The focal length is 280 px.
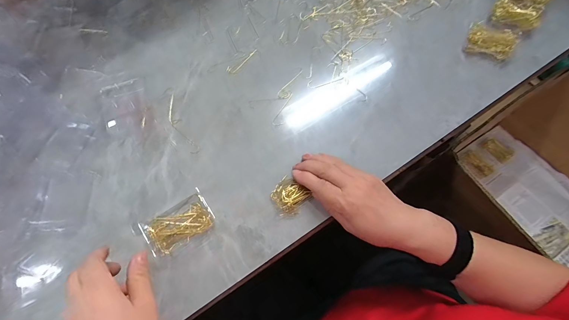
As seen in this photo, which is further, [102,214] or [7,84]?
[7,84]

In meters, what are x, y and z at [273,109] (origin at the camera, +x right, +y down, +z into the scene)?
(-0.016, -0.073, 0.407)

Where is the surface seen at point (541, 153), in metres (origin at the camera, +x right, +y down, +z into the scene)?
(0.632, -0.015, 0.676)

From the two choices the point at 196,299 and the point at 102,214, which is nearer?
the point at 196,299

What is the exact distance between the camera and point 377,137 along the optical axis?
387 millimetres

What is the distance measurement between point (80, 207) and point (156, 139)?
0.12m

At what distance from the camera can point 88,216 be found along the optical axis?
13.89 inches

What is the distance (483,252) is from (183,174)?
379 mm

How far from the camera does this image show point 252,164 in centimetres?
37.1

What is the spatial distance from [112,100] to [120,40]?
119mm

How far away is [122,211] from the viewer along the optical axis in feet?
1.16

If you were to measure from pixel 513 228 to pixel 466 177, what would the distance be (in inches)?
3.78

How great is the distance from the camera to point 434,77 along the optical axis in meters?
0.43

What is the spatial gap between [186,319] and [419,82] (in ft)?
1.47

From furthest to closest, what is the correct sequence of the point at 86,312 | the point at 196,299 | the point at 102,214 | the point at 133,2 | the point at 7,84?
the point at 133,2 → the point at 7,84 → the point at 102,214 → the point at 196,299 → the point at 86,312

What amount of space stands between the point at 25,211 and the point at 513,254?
0.59m

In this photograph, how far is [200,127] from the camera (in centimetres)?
39.7

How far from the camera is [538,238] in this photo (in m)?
0.63

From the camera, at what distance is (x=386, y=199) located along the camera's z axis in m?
0.32

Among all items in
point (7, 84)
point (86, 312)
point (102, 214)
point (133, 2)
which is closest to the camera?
point (86, 312)

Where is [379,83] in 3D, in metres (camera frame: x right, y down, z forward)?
(0.143, -0.115, 0.419)

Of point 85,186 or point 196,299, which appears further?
point 85,186

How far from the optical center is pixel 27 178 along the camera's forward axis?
1.206 feet
